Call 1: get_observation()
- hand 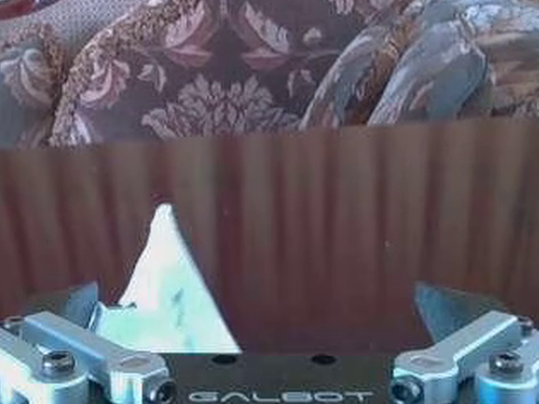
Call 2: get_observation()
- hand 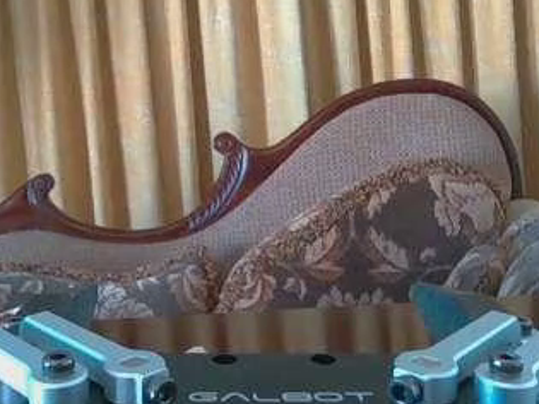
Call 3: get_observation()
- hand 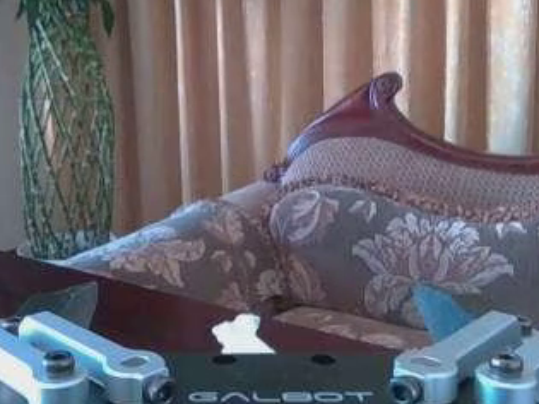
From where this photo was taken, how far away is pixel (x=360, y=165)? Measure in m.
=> 1.66
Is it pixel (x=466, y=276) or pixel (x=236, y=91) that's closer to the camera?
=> pixel (x=466, y=276)
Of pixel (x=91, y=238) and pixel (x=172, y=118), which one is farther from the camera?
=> pixel (x=172, y=118)
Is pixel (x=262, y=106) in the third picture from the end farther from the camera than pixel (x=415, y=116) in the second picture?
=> no
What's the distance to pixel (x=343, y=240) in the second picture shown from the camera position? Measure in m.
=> 1.66
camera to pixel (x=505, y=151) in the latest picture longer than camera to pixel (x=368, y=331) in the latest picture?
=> yes
